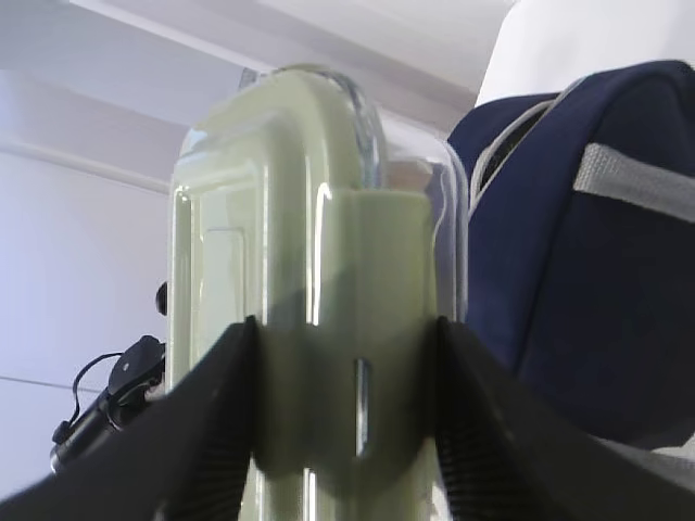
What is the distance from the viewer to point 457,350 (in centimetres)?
9.8

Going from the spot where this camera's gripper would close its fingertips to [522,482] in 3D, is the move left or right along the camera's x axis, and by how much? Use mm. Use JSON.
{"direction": "right", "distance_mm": 21}

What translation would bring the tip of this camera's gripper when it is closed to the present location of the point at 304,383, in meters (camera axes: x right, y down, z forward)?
(-0.007, 0.002, -0.020)

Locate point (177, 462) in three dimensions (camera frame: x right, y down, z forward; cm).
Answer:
(-2.2, 2.8, 6.7)

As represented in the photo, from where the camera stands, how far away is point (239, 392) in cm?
9.3

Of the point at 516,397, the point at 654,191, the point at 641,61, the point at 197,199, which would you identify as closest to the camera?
the point at 516,397

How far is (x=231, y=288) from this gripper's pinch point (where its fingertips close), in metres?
0.033

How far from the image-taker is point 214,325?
0.140 meters

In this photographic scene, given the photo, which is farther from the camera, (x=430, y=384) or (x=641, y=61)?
(x=641, y=61)

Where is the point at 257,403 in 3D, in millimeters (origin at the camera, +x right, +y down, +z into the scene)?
(-18, 32, 107)

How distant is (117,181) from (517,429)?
1220mm

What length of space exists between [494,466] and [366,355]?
32 mm

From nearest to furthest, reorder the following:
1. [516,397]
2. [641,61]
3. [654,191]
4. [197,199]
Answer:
[516,397]
[197,199]
[654,191]
[641,61]

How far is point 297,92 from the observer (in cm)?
11.5

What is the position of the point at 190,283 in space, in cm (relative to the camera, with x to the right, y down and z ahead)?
(-4.6, 1.2, 15.4)

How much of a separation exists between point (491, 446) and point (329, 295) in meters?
0.039

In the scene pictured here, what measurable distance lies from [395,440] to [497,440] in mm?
30

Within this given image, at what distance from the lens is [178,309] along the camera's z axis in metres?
0.160

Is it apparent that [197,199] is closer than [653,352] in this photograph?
Yes

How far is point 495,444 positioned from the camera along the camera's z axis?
0.073 meters

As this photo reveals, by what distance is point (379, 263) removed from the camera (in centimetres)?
10.0

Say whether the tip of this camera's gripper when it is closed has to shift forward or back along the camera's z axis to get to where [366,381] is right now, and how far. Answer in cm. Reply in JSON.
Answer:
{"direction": "back", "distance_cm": 2.3}

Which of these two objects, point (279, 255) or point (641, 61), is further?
point (641, 61)

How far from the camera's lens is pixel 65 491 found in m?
0.061

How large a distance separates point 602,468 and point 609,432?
0.662 ft

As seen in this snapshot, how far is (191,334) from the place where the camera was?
6.03 inches
